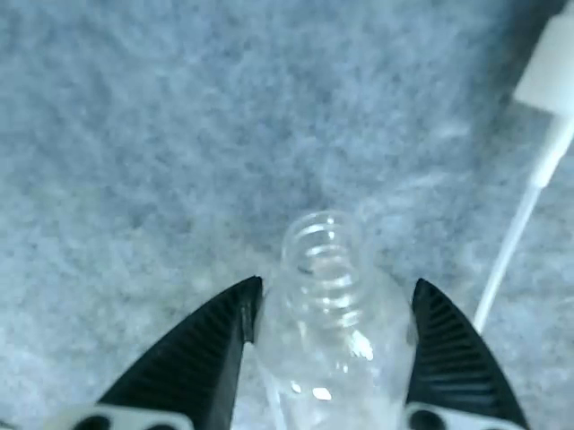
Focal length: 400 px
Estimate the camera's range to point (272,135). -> About 11 cm from the camera.
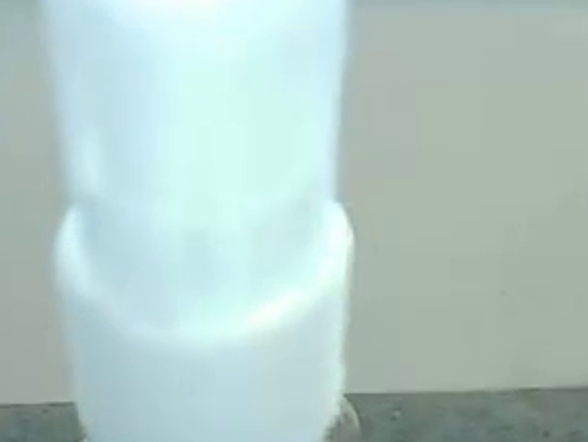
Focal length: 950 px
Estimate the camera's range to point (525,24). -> About 46 cm from the camera.
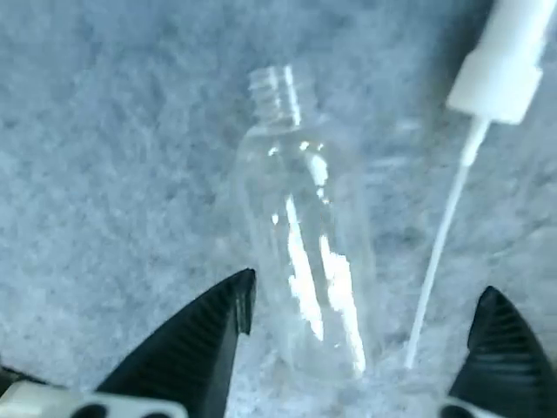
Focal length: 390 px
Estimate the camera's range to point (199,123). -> About 15 cm from the camera.
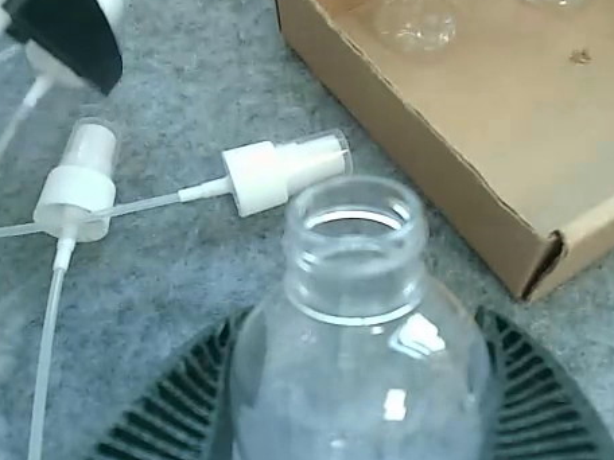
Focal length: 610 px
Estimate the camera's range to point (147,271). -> About 20 cm from the camera.
